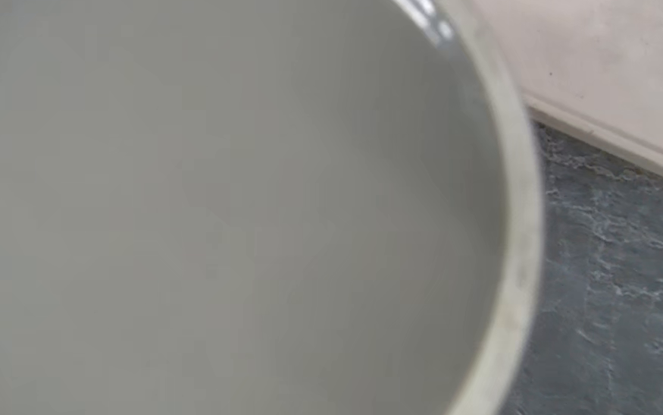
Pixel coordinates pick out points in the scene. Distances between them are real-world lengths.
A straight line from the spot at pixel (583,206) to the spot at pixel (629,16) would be 58mm long.
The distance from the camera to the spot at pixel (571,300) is 169mm.
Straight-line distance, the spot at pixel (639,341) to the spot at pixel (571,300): 21mm.
